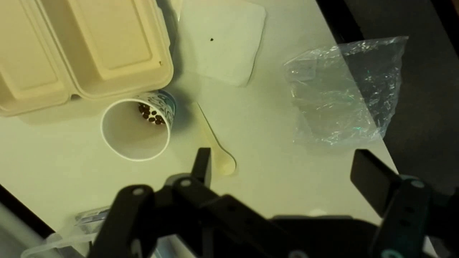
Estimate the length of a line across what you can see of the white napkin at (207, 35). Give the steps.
True span ≈ 12.4 cm
Edge pixels: (178, 29), (258, 48)
Span in the image = √((258 − 178)² + (48 − 29)²) = 82 px
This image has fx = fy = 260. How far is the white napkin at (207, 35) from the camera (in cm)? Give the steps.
Distance = focal length × true span ÷ span in the image = 260 × 12.4 ÷ 82 = 39.3 cm
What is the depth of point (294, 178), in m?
0.487
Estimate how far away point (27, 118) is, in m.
0.455
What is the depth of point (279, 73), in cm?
41.5
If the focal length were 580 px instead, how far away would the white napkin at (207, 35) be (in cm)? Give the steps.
Distance = focal length × true span ÷ span in the image = 580 × 12.4 ÷ 82 = 87.7 cm
